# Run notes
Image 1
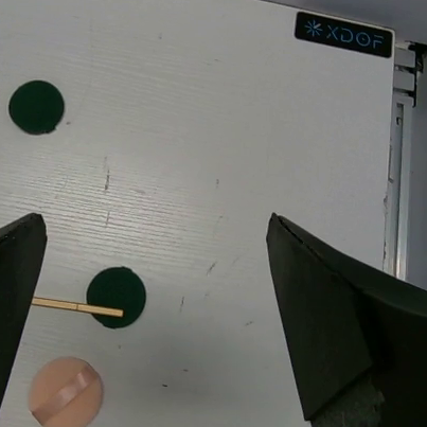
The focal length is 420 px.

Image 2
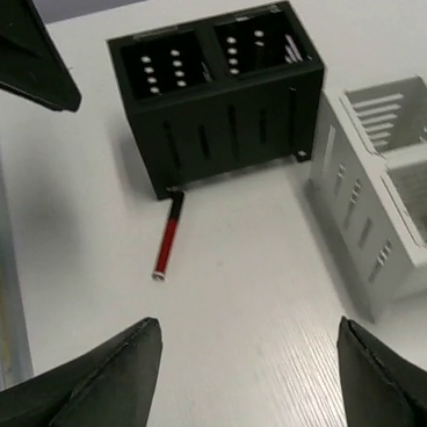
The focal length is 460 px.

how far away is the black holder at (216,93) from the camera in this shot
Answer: 0.406 metres
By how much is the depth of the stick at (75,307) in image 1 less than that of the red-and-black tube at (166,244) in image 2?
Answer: 0.117 metres
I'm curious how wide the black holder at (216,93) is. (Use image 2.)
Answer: 0.186 metres
